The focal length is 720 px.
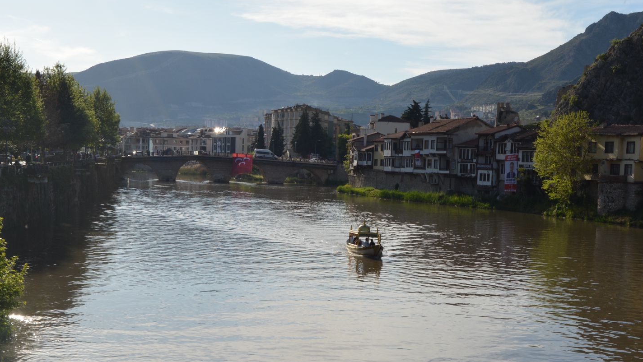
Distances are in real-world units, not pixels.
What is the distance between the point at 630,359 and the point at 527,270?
1880 centimetres

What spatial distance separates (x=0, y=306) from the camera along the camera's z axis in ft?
75.5

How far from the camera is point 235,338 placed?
2673cm

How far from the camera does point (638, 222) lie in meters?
69.9

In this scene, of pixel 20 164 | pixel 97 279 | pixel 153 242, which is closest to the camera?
pixel 97 279

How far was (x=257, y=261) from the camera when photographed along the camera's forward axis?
45.7m

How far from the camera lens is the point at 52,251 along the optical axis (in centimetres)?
4636

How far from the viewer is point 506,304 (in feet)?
112

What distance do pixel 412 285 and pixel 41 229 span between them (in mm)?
33288

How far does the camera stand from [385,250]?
51.7 m

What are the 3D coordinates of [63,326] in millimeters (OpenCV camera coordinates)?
(-9827, 5544, 27459)

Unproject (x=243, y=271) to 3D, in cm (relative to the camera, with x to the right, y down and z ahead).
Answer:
(-454, 524, 4175)

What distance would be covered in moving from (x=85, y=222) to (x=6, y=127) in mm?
11070

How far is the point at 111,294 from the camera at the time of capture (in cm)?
3372

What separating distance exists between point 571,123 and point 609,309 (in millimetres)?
47949

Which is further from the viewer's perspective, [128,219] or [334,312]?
[128,219]

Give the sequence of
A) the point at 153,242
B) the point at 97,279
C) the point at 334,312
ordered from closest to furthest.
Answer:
the point at 334,312, the point at 97,279, the point at 153,242

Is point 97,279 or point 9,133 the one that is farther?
point 9,133

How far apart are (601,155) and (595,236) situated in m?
18.1

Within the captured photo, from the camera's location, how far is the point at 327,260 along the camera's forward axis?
47.1m

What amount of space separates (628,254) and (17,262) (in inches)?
1599

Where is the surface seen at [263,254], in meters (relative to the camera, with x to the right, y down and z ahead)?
(-3.94, 4.99, 48.57)

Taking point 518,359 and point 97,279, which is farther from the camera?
point 97,279
